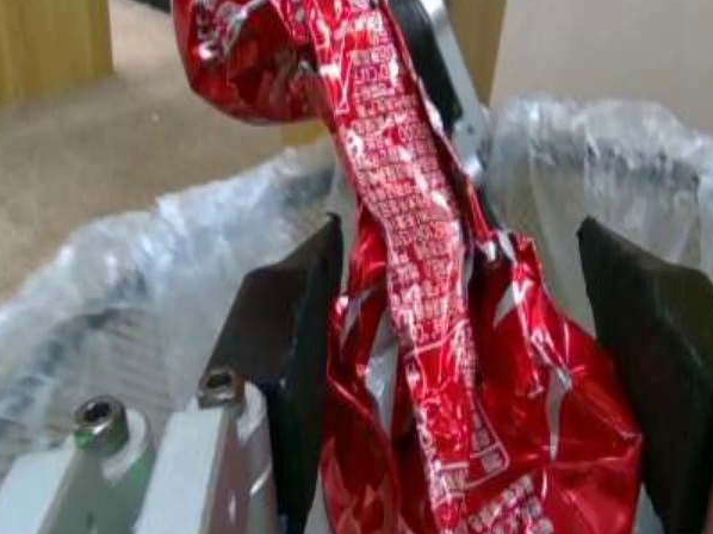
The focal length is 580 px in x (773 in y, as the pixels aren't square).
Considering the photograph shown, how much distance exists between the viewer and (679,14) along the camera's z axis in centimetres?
80.3

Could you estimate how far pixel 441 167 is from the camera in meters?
0.111

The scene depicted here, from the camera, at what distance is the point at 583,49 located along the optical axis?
2.924 ft

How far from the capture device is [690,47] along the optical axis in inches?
31.65

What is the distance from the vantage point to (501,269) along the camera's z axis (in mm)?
110

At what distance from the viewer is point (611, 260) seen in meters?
0.114
